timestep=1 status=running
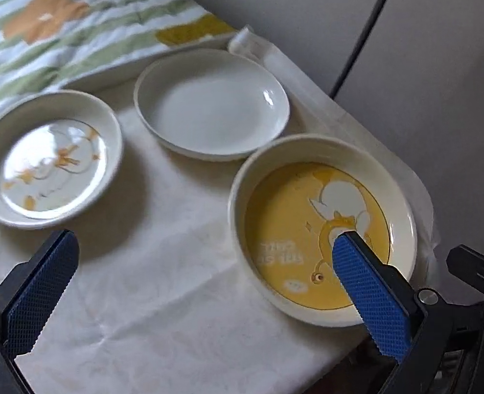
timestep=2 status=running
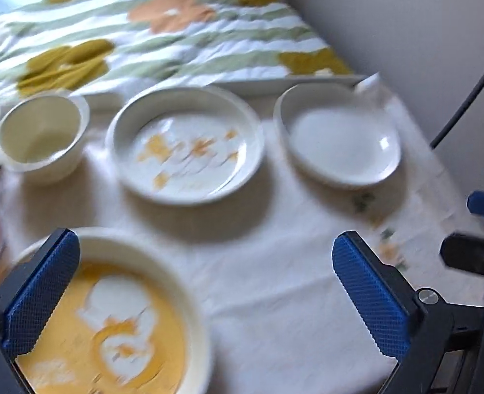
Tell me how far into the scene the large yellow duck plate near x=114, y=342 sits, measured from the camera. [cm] 22cm
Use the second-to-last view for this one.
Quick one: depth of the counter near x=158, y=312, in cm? 23cm
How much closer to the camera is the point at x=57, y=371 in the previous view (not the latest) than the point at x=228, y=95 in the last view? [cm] 18cm
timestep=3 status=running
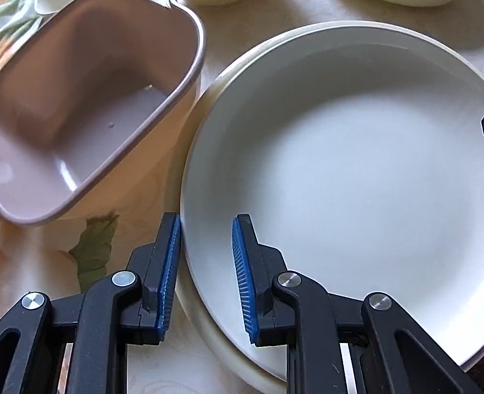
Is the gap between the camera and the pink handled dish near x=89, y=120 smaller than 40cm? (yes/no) yes
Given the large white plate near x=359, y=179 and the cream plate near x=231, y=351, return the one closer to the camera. the cream plate
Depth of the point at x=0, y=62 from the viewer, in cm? 55cm
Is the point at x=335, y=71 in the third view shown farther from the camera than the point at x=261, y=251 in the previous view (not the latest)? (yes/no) no
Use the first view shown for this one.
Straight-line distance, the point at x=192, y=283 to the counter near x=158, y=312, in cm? 4cm
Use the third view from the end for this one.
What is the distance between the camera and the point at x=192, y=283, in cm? 25cm
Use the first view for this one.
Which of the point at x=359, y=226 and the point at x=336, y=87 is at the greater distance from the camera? the point at x=336, y=87
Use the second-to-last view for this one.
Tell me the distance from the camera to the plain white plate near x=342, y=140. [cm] 39cm
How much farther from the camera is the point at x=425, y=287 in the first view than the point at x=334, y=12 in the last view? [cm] 10cm
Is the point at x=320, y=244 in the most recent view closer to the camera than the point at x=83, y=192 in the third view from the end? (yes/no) yes
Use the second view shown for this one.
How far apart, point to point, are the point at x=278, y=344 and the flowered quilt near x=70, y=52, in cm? 84cm
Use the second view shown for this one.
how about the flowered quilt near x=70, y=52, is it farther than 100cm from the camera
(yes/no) no
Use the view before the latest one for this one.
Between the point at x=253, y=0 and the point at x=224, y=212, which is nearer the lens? the point at x=224, y=212
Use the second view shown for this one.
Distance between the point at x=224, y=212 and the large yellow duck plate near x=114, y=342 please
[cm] 17cm
